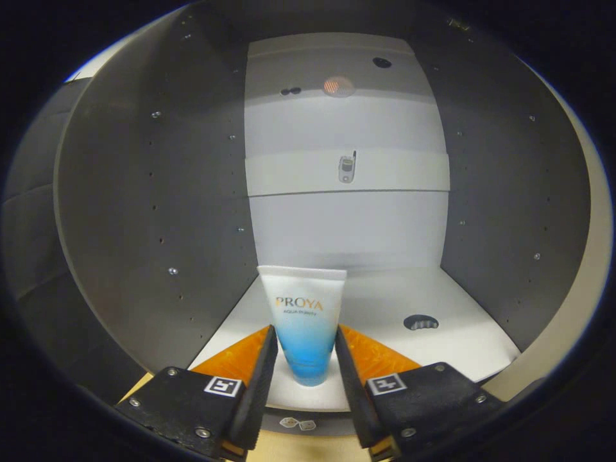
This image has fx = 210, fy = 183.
Which is farther from the spot the photo was taken from, the surface at <273, 88> or the cabinet floor near <458, 339>?
Answer:
surface at <273, 88>
Quick one: the surface at <240, 265> or the surface at <378, 324>, which is farther out from the camera?
Answer:
surface at <240, 265>
Estimate the distance from the camera to the surface at <468, 336>. (in millimeters)
Answer:
149
what is distance between the cabinet floor near <458, 339> and the surface at <234, 388>
(in millimeters)
Answer:
219
Given 500mm, is the surface at <277, 88> nearer the camera than that? Return a boolean.
Answer:
true
